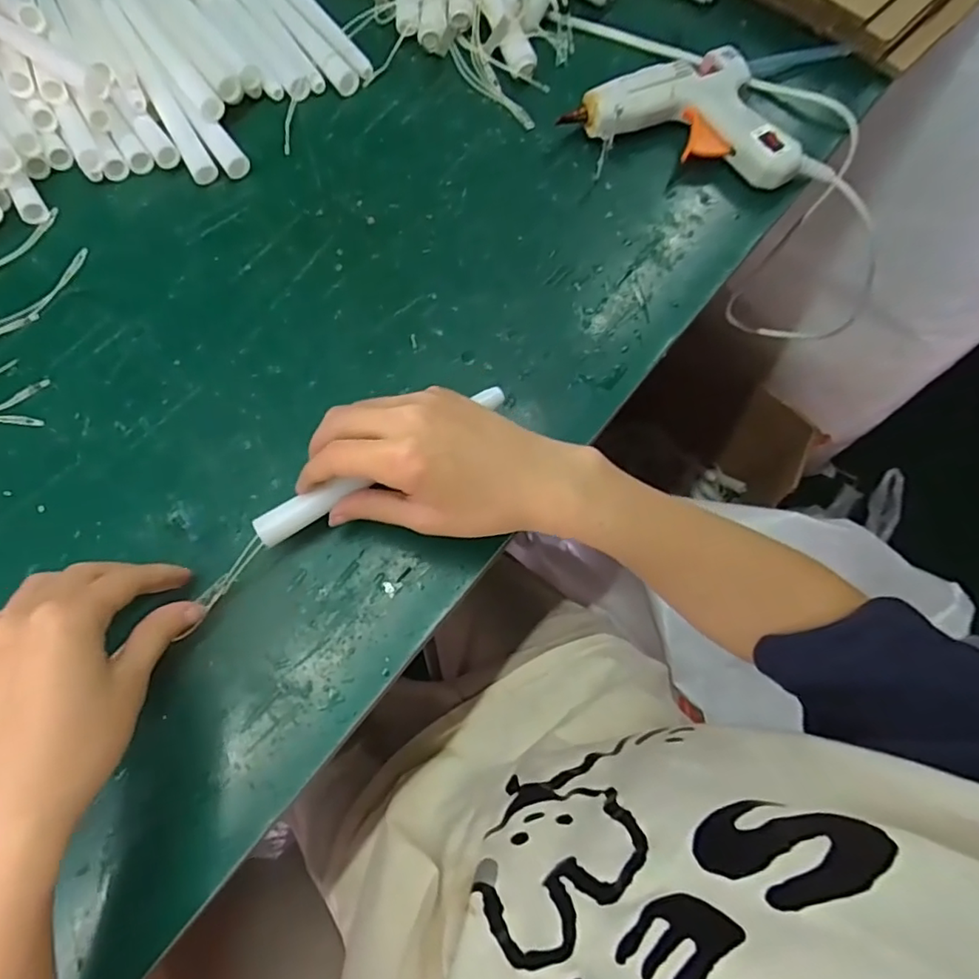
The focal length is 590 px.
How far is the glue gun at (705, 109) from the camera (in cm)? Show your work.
Edge pixels: (582, 100), (819, 174)
Actual size ≈ 16.8 cm
Size in pixels = √((819 - 582)² + (174 - 100)²) = 248 px
Depth = focal length × actual size / size in pixels = 590 × 16.8 / 248 = 40.0 cm
